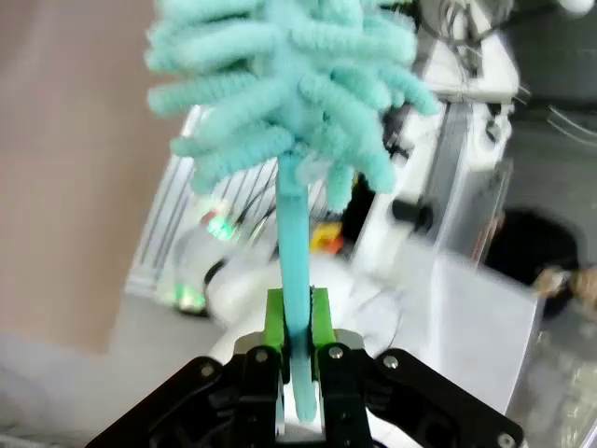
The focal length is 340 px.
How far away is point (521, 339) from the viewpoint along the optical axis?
502 millimetres

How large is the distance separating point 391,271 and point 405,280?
0.119 m

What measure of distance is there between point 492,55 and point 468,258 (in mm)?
760

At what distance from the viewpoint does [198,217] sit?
0.691 metres

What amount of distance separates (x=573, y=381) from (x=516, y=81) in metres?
1.745

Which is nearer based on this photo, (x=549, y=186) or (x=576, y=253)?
(x=576, y=253)

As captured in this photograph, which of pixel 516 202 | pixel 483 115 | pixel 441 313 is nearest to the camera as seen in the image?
pixel 441 313

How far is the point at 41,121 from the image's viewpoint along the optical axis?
0.372 metres

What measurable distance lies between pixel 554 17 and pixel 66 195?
3.604m

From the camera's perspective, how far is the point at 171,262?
684mm

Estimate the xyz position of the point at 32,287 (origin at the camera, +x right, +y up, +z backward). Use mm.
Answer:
(-425, -92, -415)

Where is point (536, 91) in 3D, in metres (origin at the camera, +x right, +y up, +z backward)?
(1.967, 1.143, -2.151)

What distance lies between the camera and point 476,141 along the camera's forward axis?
102.8cm

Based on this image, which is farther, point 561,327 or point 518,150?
point 518,150

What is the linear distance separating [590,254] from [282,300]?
99.42 inches

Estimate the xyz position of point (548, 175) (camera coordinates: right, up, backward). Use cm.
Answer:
(186.1, 39.8, -203.6)

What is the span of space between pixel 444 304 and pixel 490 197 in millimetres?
403

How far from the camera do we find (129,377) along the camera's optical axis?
139.1cm

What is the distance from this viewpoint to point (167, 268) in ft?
2.242

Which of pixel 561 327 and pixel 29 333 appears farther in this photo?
pixel 561 327

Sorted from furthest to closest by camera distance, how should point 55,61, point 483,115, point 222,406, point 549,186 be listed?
point 549,186
point 483,115
point 55,61
point 222,406

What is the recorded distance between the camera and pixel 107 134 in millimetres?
437

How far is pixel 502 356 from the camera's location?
54.4 cm
